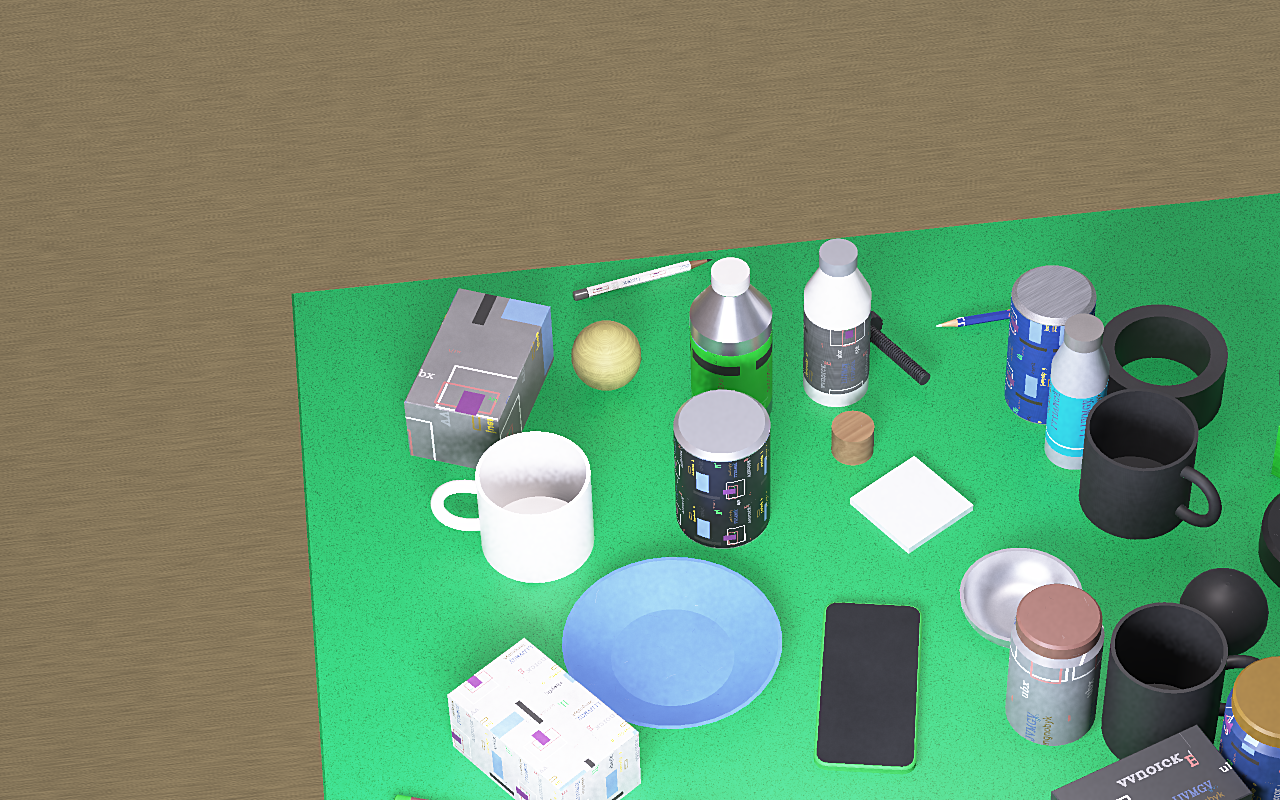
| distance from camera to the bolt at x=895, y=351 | 2.8 meters. |
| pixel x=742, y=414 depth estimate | 2.6 meters. |
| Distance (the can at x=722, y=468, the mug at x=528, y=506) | 0.2 meters. |
